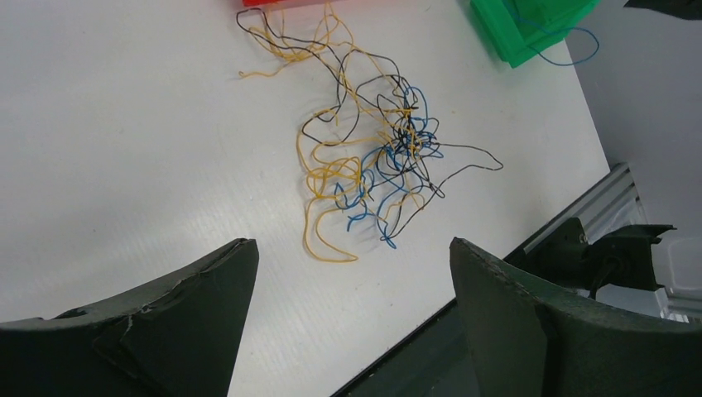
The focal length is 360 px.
Depth estimate for the spot at column 73, row 83, please. I need it in millimetres.

287 millimetres

What's nearer the camera in this picture, the spot at column 493, row 50 or the spot at column 631, row 322?

The spot at column 631, row 322

What depth does the camera see the spot at column 409, row 150 at, in millimetres?

411 millimetres

The spot at column 319, row 145 or the spot at column 614, row 314: which one is farther away from the camera?

The spot at column 319, row 145

